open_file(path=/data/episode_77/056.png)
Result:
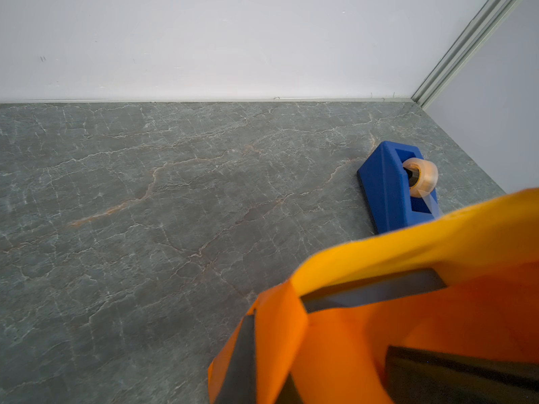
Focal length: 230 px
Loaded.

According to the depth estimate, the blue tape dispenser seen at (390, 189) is thirty-one centimetres from the camera.
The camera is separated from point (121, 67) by thirty-two centimetres.
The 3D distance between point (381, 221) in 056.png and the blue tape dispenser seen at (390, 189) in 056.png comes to four centimetres.
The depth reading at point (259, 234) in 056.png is twenty-eight centimetres.
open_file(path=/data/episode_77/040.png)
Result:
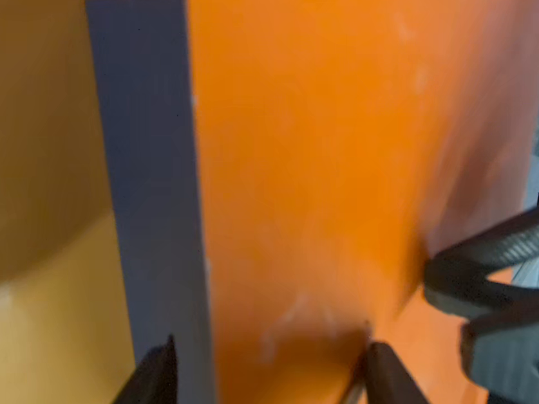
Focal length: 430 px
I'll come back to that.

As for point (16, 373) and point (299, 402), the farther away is point (16, 373).
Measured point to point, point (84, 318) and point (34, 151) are five centimetres apart.
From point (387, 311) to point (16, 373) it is ten centimetres.
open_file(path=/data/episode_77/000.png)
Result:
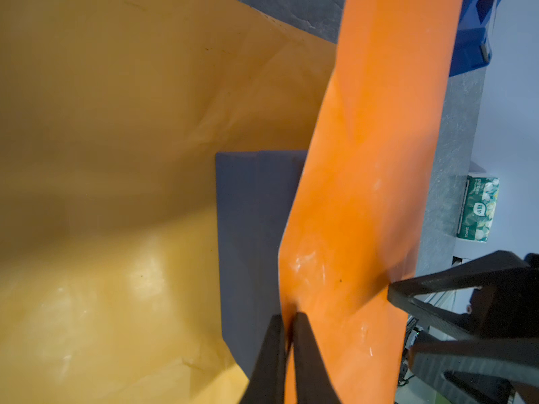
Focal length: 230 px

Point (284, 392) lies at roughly seven centimetres from the camera.
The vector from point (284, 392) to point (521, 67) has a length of seventy-one centimetres.
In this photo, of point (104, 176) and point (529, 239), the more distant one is point (529, 239).
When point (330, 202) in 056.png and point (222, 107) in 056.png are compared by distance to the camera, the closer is point (330, 202) in 056.png.
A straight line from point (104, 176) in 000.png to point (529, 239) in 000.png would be seventy-seven centimetres long.
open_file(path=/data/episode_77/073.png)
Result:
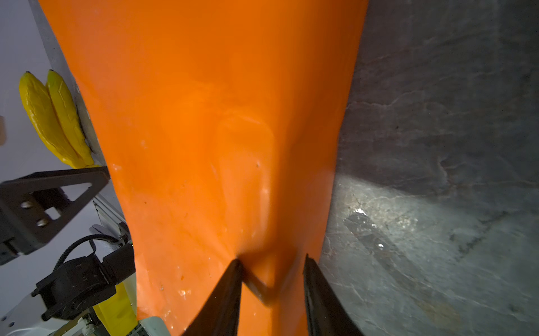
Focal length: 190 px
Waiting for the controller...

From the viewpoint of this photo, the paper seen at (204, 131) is seven centimetres away.
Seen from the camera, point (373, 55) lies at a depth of ten centimetres.
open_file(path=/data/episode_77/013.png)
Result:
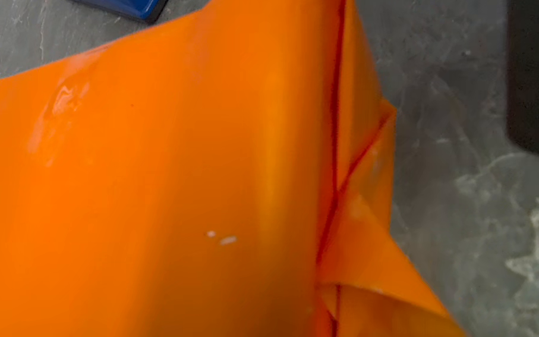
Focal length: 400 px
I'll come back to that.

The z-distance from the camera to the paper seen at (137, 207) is ten centimetres.
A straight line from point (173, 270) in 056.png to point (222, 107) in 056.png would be twenty-seven centimetres long.
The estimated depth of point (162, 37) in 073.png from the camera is six centimetres.
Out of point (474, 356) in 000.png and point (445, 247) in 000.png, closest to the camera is point (474, 356) in 000.png.
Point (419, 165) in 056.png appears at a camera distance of thirty centimetres.
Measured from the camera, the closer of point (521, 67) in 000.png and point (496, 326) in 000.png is point (496, 326) in 000.png.
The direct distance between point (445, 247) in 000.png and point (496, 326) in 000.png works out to forty-two centimetres.
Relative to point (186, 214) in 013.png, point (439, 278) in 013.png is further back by five centimetres.
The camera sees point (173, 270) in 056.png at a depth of twenty-three centimetres.
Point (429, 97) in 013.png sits fifteen centimetres from the camera.
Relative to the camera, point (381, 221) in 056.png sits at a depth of thirty-two centimetres.
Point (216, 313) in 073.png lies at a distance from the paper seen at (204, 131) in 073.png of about six centimetres.
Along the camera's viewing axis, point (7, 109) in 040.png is ten centimetres out.
